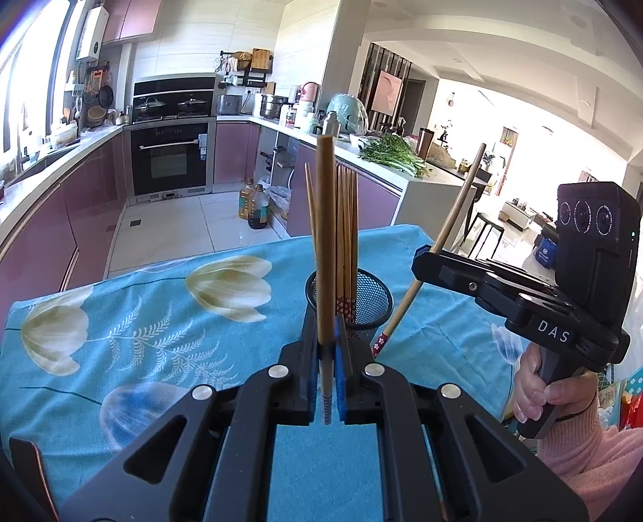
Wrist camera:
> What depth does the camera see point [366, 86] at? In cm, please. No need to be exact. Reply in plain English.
The depth of point [366, 86] is 290 centimeters.
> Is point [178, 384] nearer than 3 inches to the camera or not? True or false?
false
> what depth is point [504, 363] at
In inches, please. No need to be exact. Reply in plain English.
Along the camera's viewing axis, point [504, 363] is 11 inches out.
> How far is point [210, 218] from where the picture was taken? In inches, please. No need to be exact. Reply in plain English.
The z-distance from the camera to point [210, 218] is 72 inches.
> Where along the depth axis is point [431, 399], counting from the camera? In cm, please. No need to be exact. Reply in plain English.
The camera is separated from point [431, 399] by 7 centimeters.
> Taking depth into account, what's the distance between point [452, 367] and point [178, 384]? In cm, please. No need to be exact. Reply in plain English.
The actual distance between point [452, 367] and point [178, 384] is close to 33 centimeters.
